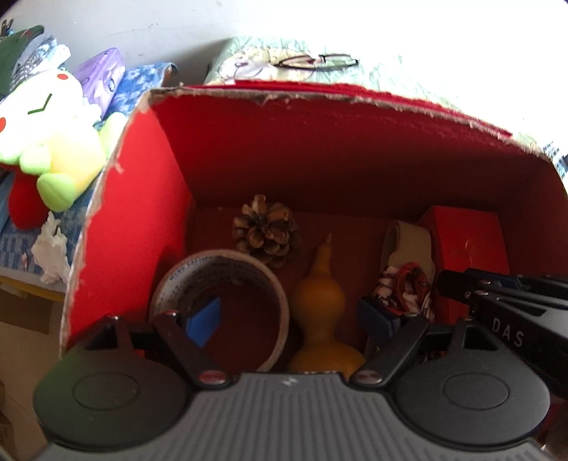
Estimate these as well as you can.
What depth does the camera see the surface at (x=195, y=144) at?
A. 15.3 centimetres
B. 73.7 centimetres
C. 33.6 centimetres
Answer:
A.
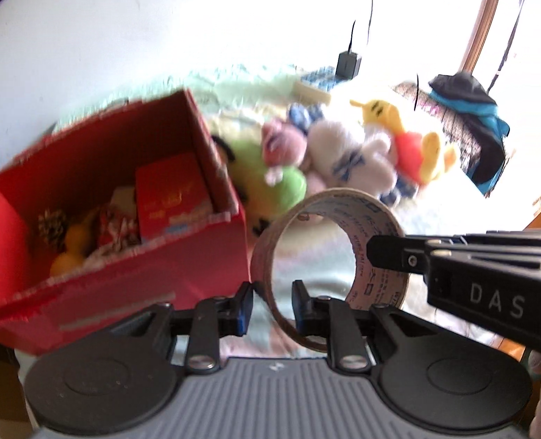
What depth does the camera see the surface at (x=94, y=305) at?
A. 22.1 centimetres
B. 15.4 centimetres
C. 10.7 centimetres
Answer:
B.
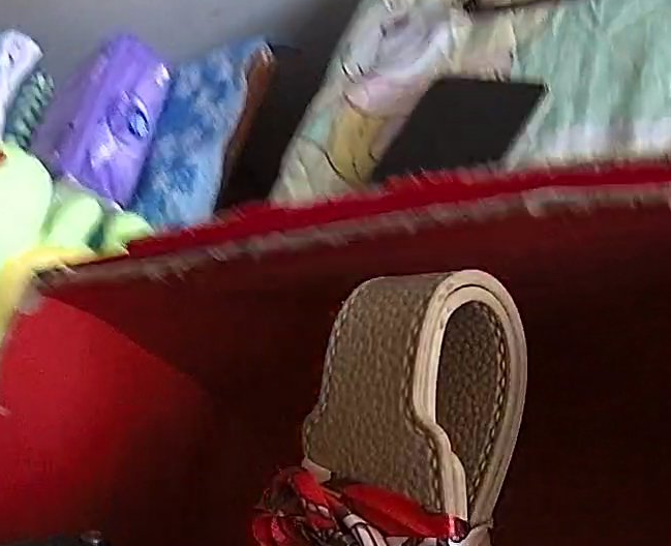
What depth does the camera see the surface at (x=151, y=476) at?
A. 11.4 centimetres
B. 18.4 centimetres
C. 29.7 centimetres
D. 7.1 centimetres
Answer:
C.
